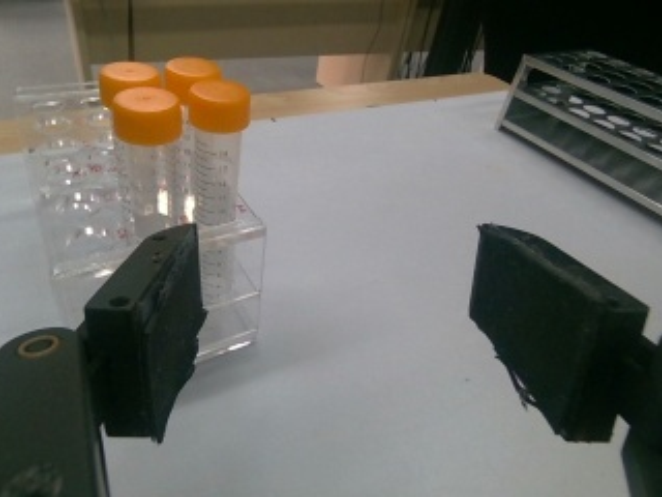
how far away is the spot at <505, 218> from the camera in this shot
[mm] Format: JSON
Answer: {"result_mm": 346}
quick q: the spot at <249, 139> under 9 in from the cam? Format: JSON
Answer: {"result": false}
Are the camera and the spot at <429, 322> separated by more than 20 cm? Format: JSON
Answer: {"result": true}
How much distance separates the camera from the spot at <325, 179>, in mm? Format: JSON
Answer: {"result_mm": 347}
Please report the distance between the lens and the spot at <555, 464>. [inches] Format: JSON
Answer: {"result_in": 7.9}
